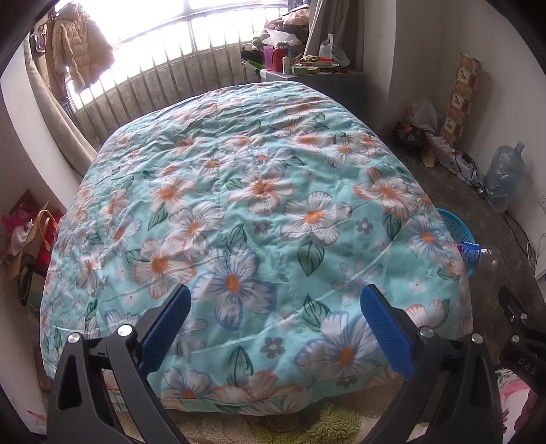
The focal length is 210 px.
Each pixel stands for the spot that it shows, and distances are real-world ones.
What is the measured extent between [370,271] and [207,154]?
26.2 centimetres

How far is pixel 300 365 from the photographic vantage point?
0.436 ft

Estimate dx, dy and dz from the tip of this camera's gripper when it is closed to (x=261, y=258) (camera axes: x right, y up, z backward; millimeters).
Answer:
(-10, 10, -53)

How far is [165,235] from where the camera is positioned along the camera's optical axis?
20.2 cm

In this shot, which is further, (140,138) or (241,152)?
(140,138)

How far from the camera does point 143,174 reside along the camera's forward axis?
27.7cm

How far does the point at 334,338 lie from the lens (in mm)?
140

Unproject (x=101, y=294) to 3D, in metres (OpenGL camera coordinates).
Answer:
(-0.188, -0.070, -0.165)

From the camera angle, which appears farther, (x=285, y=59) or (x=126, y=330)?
(x=285, y=59)

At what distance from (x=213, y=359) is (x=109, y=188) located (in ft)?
1.044

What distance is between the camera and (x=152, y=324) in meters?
0.070

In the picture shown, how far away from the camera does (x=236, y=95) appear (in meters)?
0.399

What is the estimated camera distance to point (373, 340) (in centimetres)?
13.4

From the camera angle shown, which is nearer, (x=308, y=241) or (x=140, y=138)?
(x=308, y=241)

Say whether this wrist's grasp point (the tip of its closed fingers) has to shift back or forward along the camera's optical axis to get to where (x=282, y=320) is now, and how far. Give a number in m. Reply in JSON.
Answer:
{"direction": "forward", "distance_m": 0.024}

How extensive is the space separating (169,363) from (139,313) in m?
0.056

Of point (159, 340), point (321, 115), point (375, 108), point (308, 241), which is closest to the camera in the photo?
point (159, 340)

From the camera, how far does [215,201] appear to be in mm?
225

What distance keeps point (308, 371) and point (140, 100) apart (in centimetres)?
249.2

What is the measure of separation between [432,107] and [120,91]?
9.082 ft

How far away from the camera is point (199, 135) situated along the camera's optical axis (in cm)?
32.4

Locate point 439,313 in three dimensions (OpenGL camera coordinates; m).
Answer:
(0.149, -0.075, -0.134)

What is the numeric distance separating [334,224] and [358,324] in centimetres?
9.6

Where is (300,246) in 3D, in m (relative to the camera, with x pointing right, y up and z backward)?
(0.024, -0.014, -0.187)

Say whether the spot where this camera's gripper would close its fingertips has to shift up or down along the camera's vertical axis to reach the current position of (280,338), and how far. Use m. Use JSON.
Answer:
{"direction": "down", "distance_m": 0.048}

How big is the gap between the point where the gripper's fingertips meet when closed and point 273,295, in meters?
0.040

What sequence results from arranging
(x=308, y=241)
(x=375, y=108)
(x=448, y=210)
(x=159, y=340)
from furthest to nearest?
(x=375, y=108)
(x=448, y=210)
(x=308, y=241)
(x=159, y=340)
